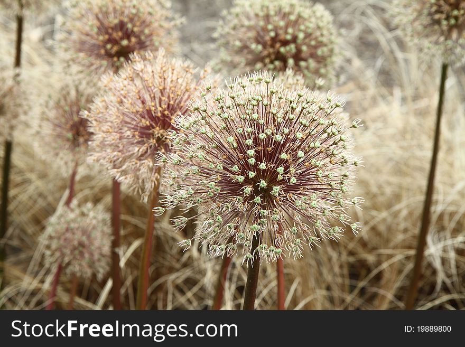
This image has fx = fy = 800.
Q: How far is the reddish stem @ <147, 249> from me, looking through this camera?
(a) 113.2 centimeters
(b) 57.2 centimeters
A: b
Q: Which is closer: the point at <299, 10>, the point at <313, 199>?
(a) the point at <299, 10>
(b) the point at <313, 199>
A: b
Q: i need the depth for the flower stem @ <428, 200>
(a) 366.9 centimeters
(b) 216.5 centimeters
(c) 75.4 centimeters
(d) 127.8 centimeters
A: c
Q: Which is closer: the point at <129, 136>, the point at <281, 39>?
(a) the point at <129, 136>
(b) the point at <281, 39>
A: a
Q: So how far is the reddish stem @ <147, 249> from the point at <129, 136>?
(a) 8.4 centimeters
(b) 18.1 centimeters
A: a
